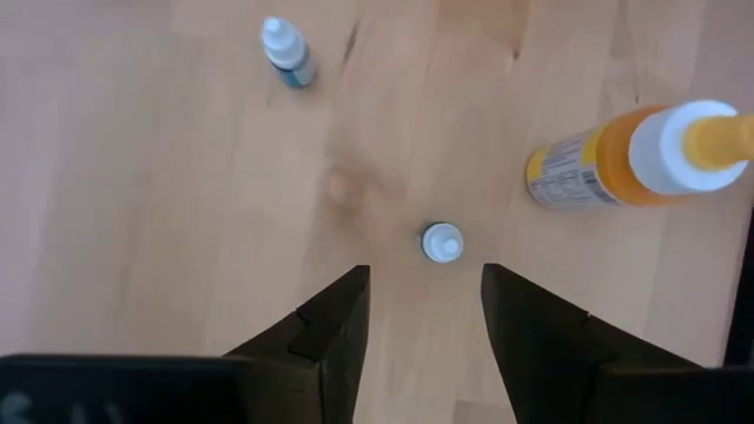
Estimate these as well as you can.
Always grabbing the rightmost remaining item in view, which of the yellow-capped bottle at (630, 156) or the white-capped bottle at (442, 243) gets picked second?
the white-capped bottle
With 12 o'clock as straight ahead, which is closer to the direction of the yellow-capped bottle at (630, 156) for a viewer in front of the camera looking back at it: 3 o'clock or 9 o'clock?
9 o'clock
